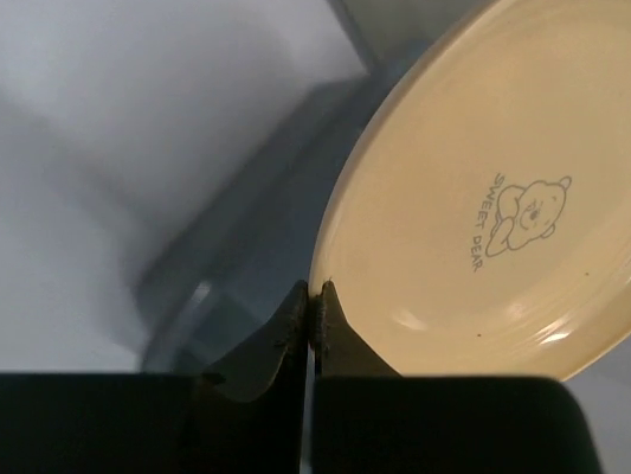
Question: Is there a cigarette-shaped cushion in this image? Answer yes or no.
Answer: No

Question: Estimate the camera's range to the spot at pixel <114, 167>. [centimeters] Digits only.
Answer: 39.4

